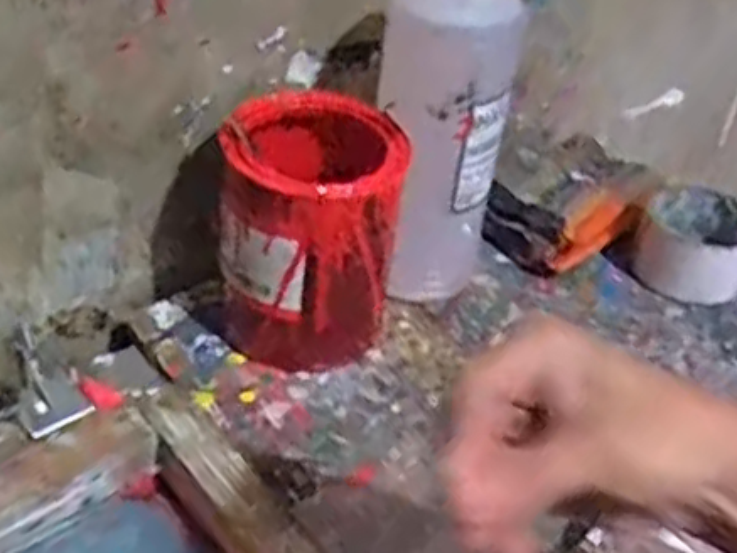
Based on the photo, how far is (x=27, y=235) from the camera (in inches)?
23.06

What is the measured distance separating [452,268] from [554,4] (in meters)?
0.26

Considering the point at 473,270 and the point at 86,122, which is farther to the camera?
the point at 473,270

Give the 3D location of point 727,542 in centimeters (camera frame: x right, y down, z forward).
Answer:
(13.5, 10.0, 38.4)

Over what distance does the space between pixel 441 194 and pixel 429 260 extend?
0.172 ft

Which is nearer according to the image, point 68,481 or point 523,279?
point 68,481

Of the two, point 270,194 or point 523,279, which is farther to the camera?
point 523,279

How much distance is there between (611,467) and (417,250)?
33.2cm

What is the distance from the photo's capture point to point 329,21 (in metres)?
0.64

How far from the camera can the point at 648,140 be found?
950mm

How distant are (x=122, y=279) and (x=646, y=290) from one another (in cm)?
36.7

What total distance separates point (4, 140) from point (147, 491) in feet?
0.67

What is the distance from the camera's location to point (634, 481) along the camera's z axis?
35.0 centimetres

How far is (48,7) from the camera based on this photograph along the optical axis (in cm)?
51.2

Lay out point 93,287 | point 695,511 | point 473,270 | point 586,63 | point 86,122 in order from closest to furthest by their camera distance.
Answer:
point 695,511
point 86,122
point 93,287
point 473,270
point 586,63

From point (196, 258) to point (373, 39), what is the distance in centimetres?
18.4

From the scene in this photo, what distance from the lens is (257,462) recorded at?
1.877 feet

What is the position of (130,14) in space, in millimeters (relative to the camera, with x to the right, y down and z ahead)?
(-130, -143, 547)

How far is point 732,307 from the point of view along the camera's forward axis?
0.72 metres

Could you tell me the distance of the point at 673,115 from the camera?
0.94 metres

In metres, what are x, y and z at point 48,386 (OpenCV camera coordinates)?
(-0.171, 0.059, 0.534)

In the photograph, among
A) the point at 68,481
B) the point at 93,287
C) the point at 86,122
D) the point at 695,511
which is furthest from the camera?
the point at 93,287

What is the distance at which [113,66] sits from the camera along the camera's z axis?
1.830 ft
